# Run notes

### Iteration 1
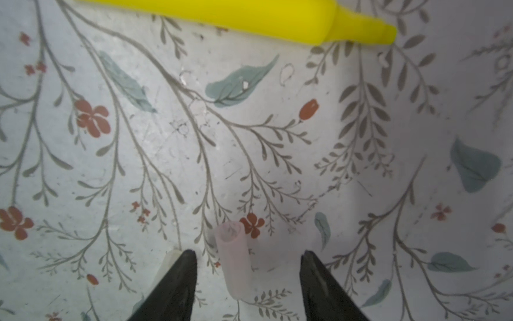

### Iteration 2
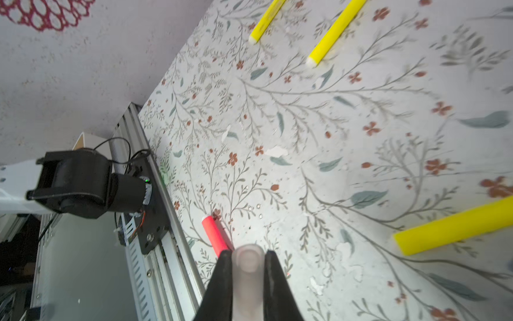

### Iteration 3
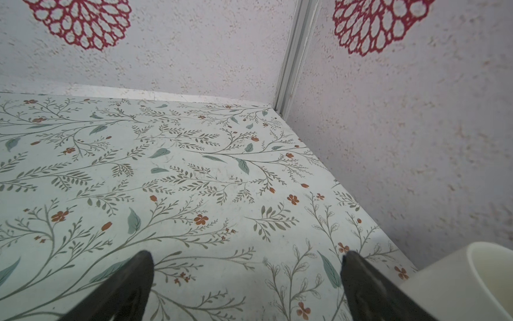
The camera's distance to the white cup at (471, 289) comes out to 132 mm.
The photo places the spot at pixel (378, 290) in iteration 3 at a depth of 74 mm.
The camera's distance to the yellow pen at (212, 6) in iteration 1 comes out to 62 mm.
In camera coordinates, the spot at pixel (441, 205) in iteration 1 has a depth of 110 mm.
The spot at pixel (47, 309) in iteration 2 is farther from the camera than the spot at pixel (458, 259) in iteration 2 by 324 mm.
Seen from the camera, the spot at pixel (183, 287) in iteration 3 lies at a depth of 171 mm.
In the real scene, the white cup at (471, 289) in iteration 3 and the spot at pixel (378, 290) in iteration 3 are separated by 111 mm, point to point.
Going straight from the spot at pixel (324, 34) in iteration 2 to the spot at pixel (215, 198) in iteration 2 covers 263 mm.
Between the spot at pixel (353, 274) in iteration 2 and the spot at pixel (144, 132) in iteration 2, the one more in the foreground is the spot at pixel (353, 274) in iteration 2.
